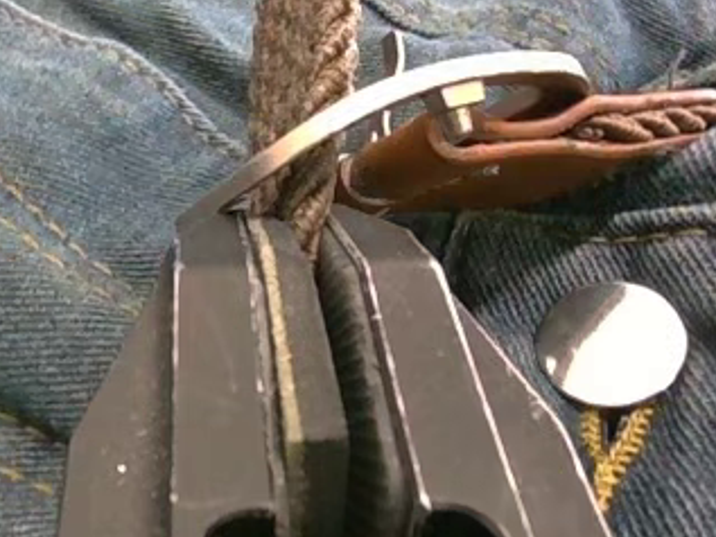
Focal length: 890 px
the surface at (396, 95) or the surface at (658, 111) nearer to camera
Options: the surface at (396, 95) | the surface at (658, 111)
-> the surface at (396, 95)
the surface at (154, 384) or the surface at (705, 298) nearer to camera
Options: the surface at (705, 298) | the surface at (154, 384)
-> the surface at (154, 384)
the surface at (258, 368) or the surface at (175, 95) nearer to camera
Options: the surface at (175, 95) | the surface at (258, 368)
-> the surface at (258, 368)
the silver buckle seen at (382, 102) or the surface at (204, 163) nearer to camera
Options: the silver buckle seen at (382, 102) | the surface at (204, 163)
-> the silver buckle seen at (382, 102)
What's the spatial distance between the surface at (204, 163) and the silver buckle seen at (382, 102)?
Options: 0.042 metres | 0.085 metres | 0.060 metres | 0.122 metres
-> 0.060 metres
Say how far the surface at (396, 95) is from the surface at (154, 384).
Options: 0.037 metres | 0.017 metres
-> 0.037 metres
